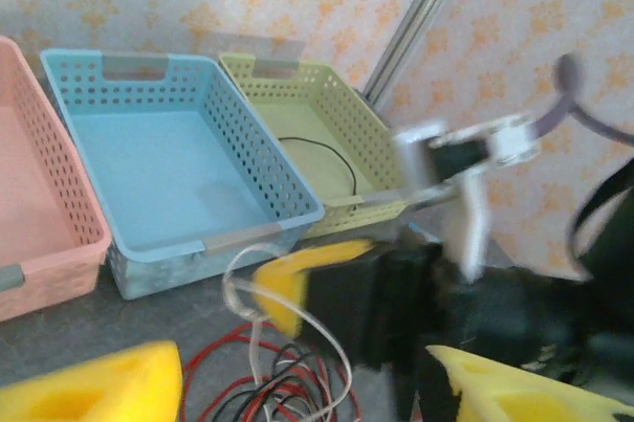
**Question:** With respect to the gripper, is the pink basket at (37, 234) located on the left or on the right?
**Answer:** left

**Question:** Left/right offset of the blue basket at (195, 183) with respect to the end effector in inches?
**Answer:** 5.0 in to the left

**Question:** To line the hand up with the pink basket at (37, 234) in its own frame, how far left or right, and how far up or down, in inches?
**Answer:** 9.6 in to the left, 4.3 in down

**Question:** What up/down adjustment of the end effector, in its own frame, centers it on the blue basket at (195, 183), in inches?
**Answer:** 4.4 in down

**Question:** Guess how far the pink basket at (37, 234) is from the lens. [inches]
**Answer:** 15.0 in

